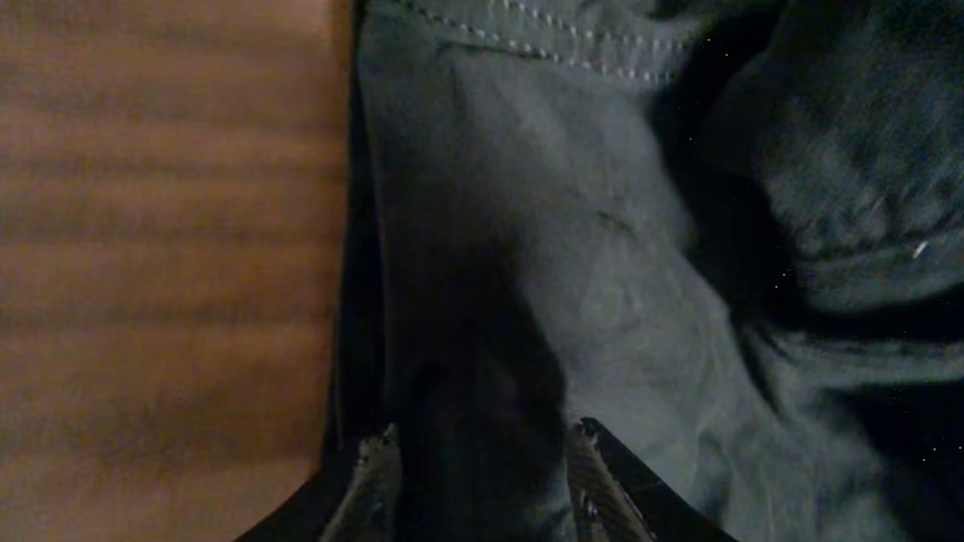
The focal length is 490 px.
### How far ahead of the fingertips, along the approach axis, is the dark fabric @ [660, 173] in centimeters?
approximately 4.6 centimeters

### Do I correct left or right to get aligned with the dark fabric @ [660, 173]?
right

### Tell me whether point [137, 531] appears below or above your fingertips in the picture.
below

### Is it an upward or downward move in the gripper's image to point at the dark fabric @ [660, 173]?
up

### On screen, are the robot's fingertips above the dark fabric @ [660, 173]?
no

